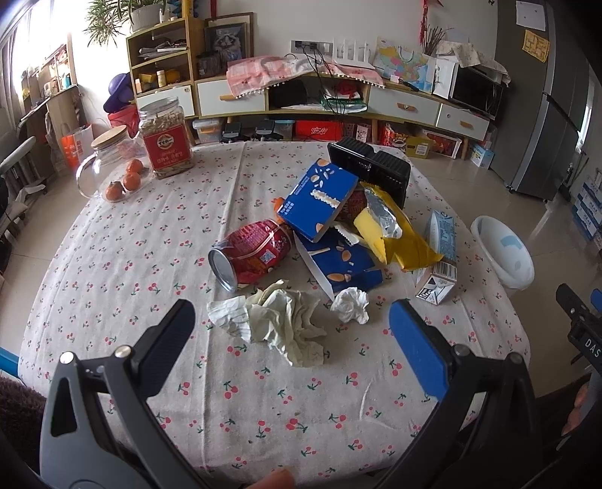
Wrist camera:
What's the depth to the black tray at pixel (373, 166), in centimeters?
25 centimeters
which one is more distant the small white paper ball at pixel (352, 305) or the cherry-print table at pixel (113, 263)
the cherry-print table
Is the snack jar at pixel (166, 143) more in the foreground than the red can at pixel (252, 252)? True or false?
false
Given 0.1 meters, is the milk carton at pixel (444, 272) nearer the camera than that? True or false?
false
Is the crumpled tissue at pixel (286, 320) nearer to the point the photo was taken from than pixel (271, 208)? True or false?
true
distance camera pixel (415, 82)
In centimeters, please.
106 centimeters
